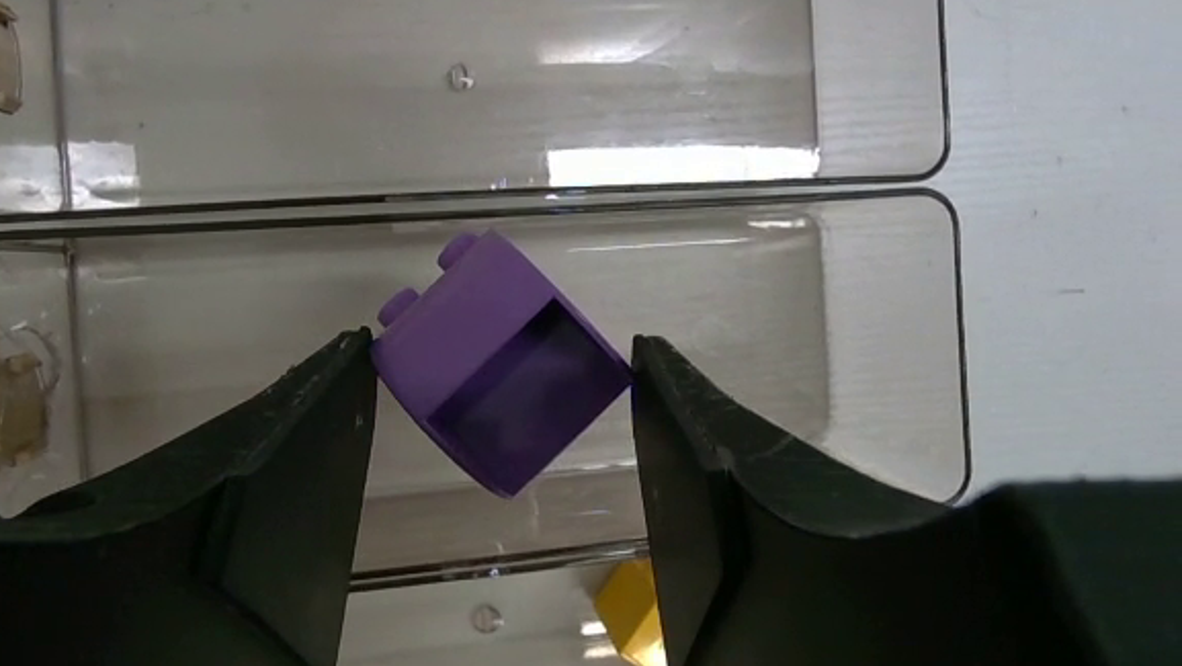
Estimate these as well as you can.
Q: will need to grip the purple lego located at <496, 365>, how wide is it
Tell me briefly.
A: It's about 3.8 cm across.
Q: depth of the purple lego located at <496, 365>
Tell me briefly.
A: The depth is 14.6 cm.
